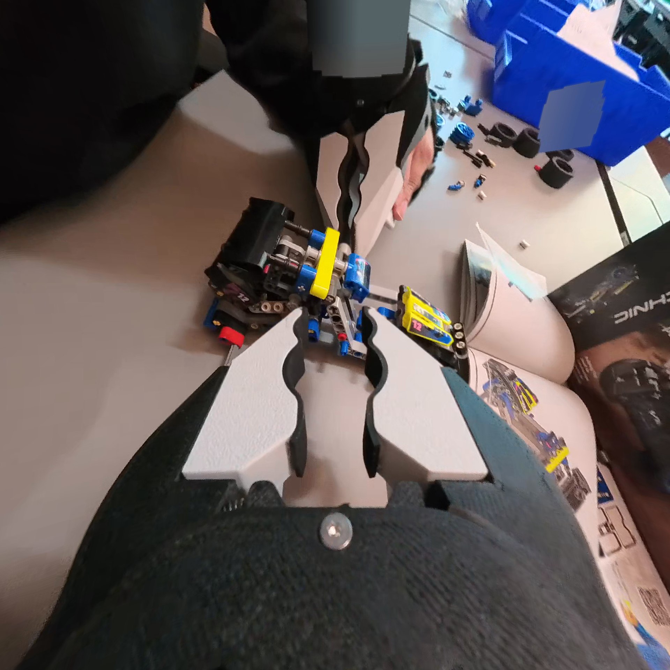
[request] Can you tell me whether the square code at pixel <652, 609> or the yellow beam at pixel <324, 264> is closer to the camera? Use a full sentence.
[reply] Of the square code at pixel <652, 609> and the yellow beam at pixel <324, 264>, the camera is closer to the yellow beam.
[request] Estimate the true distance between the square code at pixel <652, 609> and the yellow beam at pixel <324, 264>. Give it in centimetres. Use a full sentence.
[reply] The actual distance between the square code at pixel <652, 609> and the yellow beam at pixel <324, 264> is close to 30.1cm.
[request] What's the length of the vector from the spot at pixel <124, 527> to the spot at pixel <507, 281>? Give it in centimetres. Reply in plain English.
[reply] Straight-line distance, the spot at pixel <124, 527> to the spot at pixel <507, 281>: 27.0cm.
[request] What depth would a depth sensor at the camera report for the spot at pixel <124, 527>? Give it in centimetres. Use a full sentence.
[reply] Relative to the camera, the spot at pixel <124, 527> sits at a depth of 5.3cm.
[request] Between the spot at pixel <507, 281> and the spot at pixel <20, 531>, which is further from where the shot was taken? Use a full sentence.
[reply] Of the spot at pixel <20, 531> and the spot at pixel <507, 281>, the more distant from the viewpoint is the spot at pixel <507, 281>.
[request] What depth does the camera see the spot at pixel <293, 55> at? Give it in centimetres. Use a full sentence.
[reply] In camera coordinates, the spot at pixel <293, 55> has a depth of 26.4cm.
